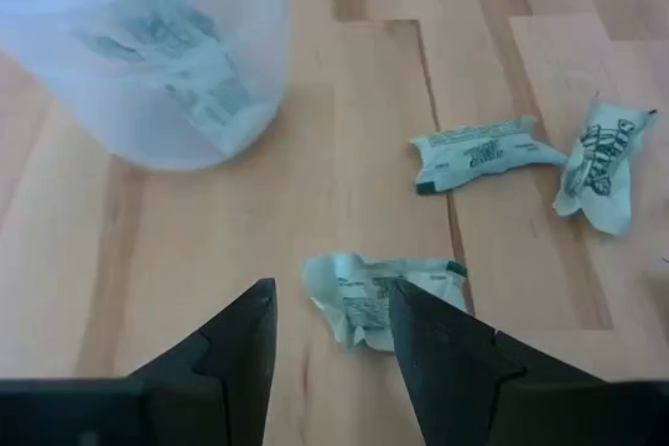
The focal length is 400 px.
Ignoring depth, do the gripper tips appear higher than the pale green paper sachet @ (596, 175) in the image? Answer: no
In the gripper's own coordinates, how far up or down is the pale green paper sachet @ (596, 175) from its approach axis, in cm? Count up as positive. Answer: 2.4
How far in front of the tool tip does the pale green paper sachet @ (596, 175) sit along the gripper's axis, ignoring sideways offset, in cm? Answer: 4.4
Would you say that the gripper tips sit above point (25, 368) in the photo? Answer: yes
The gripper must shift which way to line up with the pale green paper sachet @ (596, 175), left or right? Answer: right
